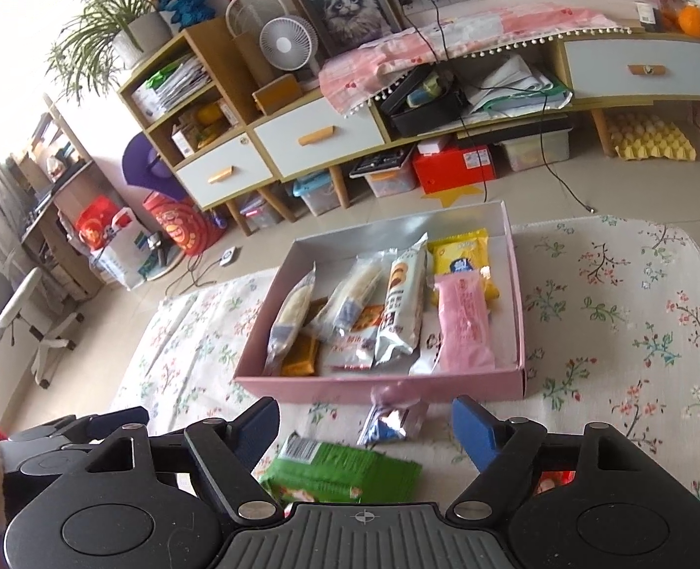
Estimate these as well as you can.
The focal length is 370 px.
The estimated depth of the point at (671,254) from the camera is 25cm.
The vector from the point at (671,254) to the point at (381,389) has a length of 31cm.
The camera depth at the point at (598,231) is 31cm.
The actual distance between the point at (203,21) and the point at (598,231) is close to 119cm.
In camera coordinates, the point at (381,389) has a depth of 27cm.
The point at (203,21) lies at roughly 87cm from the camera.
As far as I can tell, the point at (367,242) is 42cm from the camera.
